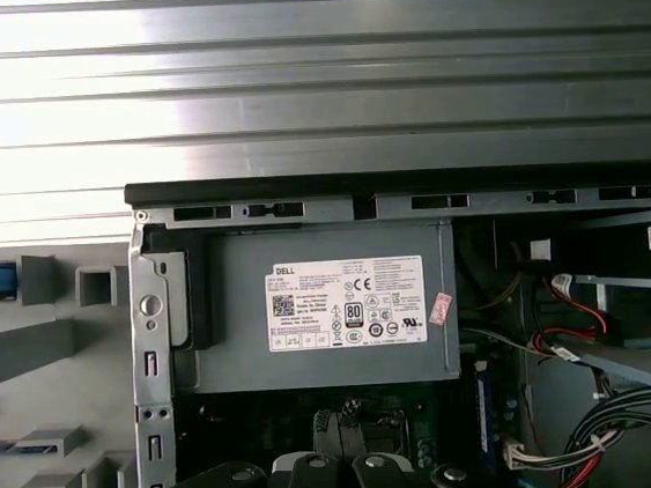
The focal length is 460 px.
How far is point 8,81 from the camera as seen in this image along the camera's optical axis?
374 millimetres

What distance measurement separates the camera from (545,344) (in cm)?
33.9

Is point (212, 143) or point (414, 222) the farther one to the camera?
point (212, 143)

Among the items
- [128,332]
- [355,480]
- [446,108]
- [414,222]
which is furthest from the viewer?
[446,108]

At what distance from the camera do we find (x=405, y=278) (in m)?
0.225

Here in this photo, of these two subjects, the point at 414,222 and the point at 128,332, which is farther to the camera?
the point at 128,332

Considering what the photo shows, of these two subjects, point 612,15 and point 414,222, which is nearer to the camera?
point 414,222

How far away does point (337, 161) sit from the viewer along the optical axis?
0.385 meters

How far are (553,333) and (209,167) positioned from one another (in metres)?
0.291

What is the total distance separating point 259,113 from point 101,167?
140mm

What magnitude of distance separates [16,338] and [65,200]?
0.425 ft

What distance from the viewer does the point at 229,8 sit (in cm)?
38.6

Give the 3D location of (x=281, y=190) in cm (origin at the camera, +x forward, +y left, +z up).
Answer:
(21.2, 2.0, 2.5)

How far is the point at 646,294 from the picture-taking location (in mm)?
371

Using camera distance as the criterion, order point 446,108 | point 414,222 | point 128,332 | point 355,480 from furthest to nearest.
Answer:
point 446,108 > point 128,332 > point 414,222 > point 355,480

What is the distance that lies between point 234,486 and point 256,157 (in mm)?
313

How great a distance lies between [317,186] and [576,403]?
30.7 centimetres

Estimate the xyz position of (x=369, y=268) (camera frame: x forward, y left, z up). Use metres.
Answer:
(0.225, -0.021, -0.012)

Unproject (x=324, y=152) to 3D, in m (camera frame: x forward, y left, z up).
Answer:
(0.385, 0.001, 0.077)

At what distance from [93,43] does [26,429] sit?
12.72 inches

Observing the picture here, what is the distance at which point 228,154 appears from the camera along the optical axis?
0.381m

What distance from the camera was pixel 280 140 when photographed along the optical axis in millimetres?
383

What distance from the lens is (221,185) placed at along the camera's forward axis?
0.210 meters
